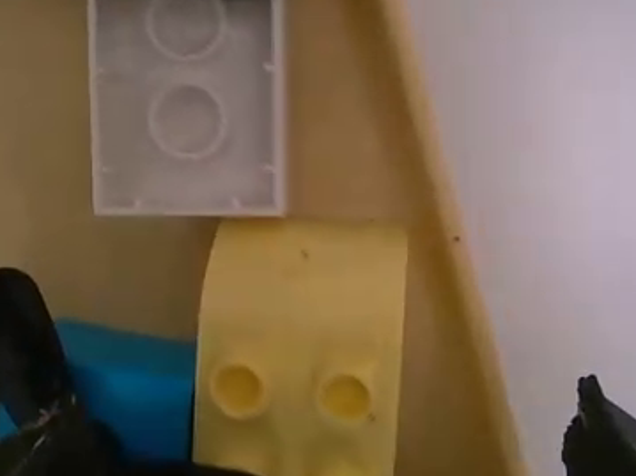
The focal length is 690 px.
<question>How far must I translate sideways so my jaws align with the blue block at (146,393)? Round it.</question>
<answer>Left: 3 cm.</answer>
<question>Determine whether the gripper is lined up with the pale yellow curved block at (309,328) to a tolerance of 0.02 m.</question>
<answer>Yes.</answer>
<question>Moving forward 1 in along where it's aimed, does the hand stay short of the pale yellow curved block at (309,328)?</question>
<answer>No.</answer>
